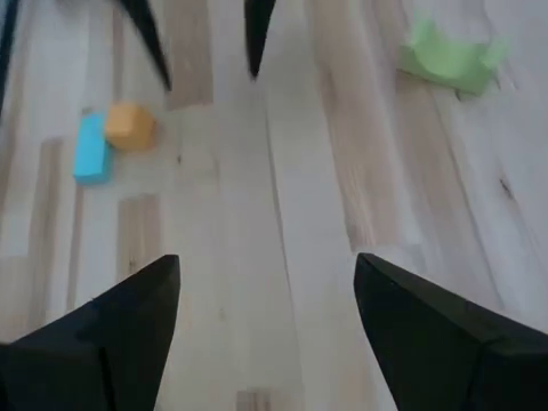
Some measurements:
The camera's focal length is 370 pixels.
Measured along the camera's axes, the move that sends the green block at x=458, y=64 to where the light blue cube at x=93, y=155 is comes to 276 millimetres left, 56 millimetres down and 56 millimetres forward.
To line the orange block at x=130, y=121 up with the gripper, the robot's other arm would have to move it in this image to the right.
best vertical move in the frame to get closer to the orange block at x=130, y=121: up
